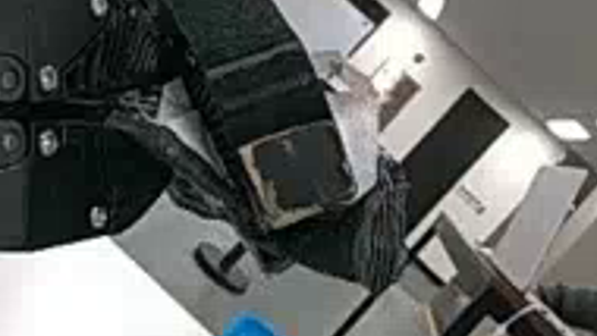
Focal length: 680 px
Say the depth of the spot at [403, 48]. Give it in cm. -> Roughly 682.1 centimetres.
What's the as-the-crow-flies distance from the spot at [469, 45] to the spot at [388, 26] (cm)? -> It comes to 88.6 centimetres.
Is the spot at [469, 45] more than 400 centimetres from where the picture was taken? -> yes
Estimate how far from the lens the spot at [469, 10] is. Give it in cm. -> Roughly 608.1 centimetres from the viewpoint.
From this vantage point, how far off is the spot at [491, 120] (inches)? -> It's roughly 269.7 inches from the lens.
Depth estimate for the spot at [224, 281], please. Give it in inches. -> It's 136.1 inches away.
